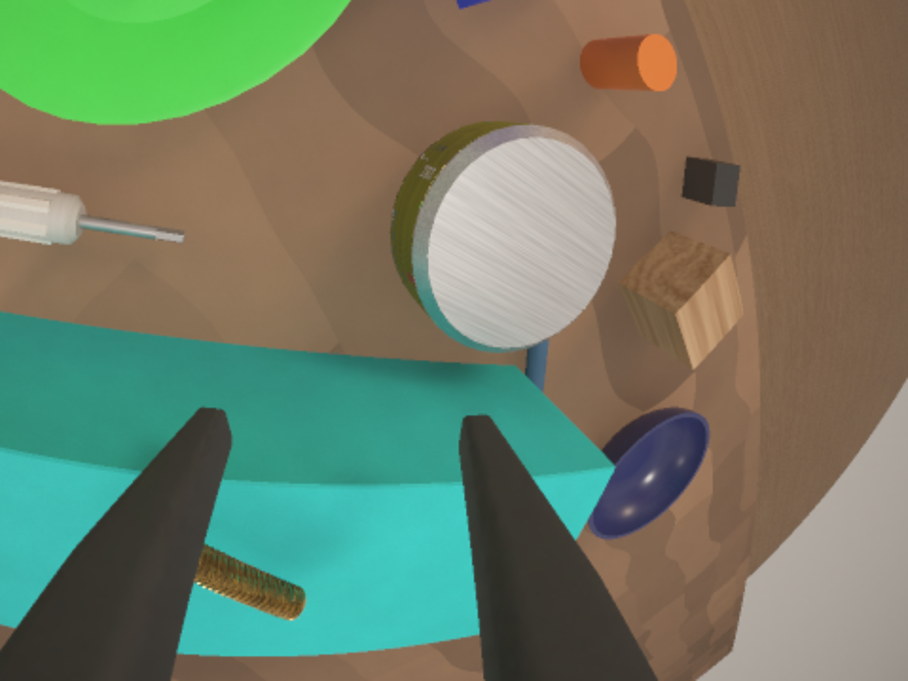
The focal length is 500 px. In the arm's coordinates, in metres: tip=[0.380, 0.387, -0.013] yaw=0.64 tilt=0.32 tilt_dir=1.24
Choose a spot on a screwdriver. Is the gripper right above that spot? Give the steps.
Screwdriver: pixel (23, 211)
Where the gripper would land: (302, 299)
Offset right in the picture ≈ -0.097 m
Offset up in the picture ≈ 0.046 m
Picture right, in the arm's axes = (cos(yaw), sin(yaw)) = (cos(0.64), sin(0.64)) = (0.802, 0.597)
Picture up, in the arm's axes = (-sin(yaw), cos(yaw)) = (-0.597, 0.802)
Move = offset right * picture right + offset up * picture up = -0.097 * (0.802, 0.597) + 0.046 * (-0.597, 0.802) = (-0.105, -0.021) m
Goal = tip + move = (0.380, 0.387) + (-0.105, -0.021) = (0.275, 0.366) m
Distance to move = sqrt((-0.105)^2 + (-0.021)^2) = 0.107 m
Lined up (within 0.02 m)? 0.107 >= 0.02, so no
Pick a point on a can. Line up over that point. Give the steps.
Can: pixel (503, 234)
Where the gripper would land: (302, 299)
Offset right in the picture ≈ 0.064 m
Offset up in the picture ≈ 0.031 m
Picture right, in the arm's axes = (cos(yaw), sin(yaw)) = (cos(0.64), sin(0.64)) = (0.802, 0.597)
Picture up, in the arm's axes = (-sin(yaw), cos(yaw)) = (-0.597, 0.802)
Move = offset right * picture right + offset up * picture up = 0.064 * (0.802, 0.597) + 0.031 * (-0.597, 0.802) = (0.033, 0.063) m
Goal = tip + move = (0.380, 0.387) + (0.033, 0.063) = (0.413, 0.450) m
Distance to move = sqrt(0.033^2 + 0.063^2) = 0.071 m
Lined up already (within 0.02 m)? 0.071 >= 0.02, so no
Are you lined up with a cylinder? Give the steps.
Cylinder: pixel (630, 63)
Where the gripper would land: (302, 299)
Offset right in the picture ≈ 0.118 m
Offset up in the picture ≈ 0.094 m
Picture right, in the arm's axes = (cos(yaw), sin(yaw)) = (cos(0.64), sin(0.64)) = (0.802, 0.597)
Picture up, in the arm's axes = (-sin(yaw), cos(yaw)) = (-0.597, 0.802)
Move = offset right * picture right + offset up * picture up = 0.118 * (0.802, 0.597) + 0.094 * (-0.597, 0.802) = (0.039, 0.146) m
Goal = tip + move = (0.380, 0.387) + (0.039, 0.146) = (0.419, 0.533) m
Distance to move = sqrt(0.039^2 + 0.146^2) = 0.151 m
Lined up (within 0.02 m)? 0.151 >= 0.02, so no
